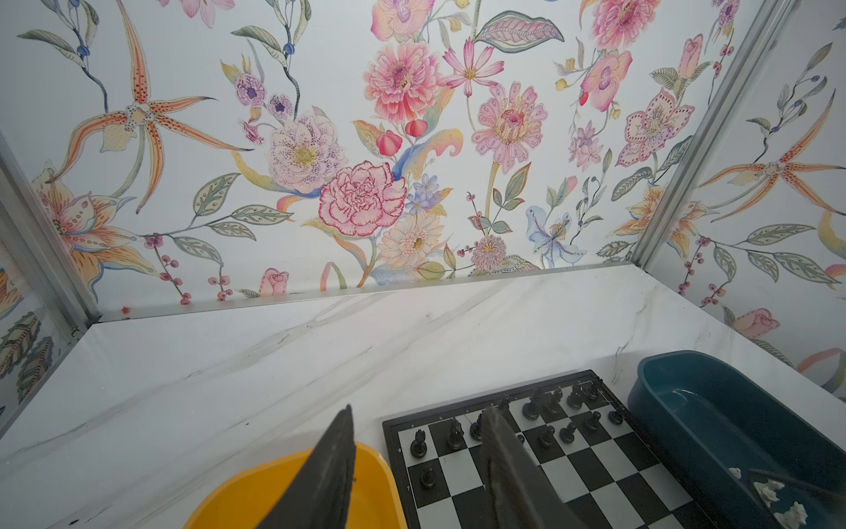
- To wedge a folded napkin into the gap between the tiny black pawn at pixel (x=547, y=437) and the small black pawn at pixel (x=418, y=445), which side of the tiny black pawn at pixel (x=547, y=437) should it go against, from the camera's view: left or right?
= left
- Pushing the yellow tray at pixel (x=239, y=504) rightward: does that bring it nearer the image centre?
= yes
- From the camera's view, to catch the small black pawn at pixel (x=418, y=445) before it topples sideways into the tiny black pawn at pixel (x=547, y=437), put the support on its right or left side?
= right
